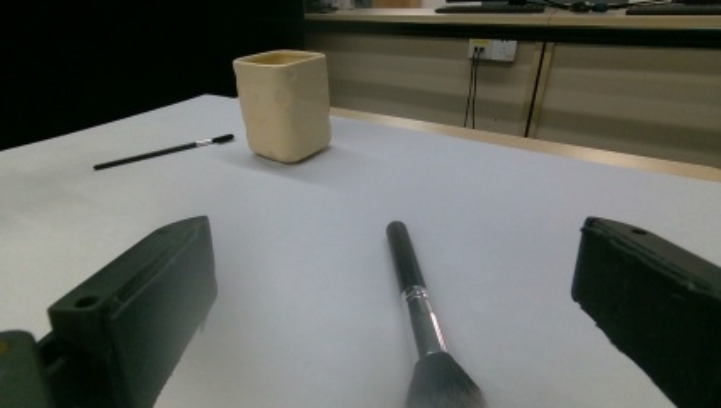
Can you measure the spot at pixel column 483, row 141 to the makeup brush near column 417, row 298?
34.9 cm
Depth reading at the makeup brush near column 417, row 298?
21.3 cm
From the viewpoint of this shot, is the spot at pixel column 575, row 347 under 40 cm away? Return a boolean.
True
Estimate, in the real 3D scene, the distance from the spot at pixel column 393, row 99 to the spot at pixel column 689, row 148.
110.2 cm
